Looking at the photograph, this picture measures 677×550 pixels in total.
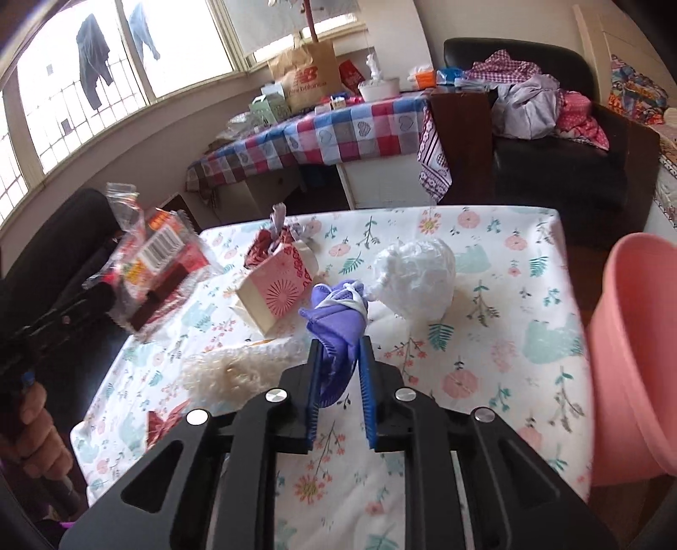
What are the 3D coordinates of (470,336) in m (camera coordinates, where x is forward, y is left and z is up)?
(0.167, -0.094, -0.041)

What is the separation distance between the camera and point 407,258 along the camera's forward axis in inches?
6.24

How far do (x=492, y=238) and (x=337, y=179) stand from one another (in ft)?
4.773

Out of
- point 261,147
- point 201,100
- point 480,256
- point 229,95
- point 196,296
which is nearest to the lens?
point 480,256

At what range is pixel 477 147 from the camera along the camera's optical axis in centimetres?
64.9

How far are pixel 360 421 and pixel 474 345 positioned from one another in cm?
9.4

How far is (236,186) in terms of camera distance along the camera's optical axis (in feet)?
3.997

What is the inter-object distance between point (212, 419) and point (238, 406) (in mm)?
89

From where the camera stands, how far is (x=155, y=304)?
0.410ft

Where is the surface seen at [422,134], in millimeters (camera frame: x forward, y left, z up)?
(718, -268, 466)

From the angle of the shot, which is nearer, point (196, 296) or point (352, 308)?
point (352, 308)

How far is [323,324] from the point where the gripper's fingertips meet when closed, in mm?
16

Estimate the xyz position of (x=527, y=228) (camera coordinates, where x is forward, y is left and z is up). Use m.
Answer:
(0.209, -0.188, 0.051)

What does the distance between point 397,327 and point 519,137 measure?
0.860 meters

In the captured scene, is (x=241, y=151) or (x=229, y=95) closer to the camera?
(x=241, y=151)

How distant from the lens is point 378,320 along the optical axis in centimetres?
20.3

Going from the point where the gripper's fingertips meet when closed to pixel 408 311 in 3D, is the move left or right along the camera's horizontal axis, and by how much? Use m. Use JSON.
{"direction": "right", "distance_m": 0.047}

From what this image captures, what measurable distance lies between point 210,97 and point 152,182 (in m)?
0.660

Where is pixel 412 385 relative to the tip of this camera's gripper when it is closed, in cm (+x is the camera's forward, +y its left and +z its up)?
(2.9, -4.7, -3.4)

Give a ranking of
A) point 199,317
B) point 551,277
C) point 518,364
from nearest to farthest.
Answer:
1. point 518,364
2. point 551,277
3. point 199,317

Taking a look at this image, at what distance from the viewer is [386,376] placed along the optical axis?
3.59 inches

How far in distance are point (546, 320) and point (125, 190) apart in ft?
0.970

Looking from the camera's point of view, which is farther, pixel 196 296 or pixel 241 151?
pixel 241 151

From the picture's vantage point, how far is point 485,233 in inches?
8.93

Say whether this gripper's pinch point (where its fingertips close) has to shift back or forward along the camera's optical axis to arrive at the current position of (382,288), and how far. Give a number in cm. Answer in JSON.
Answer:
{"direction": "forward", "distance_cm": 3.4}

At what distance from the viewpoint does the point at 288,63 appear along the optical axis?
3.110 feet

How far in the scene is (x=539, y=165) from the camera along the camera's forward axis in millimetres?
576
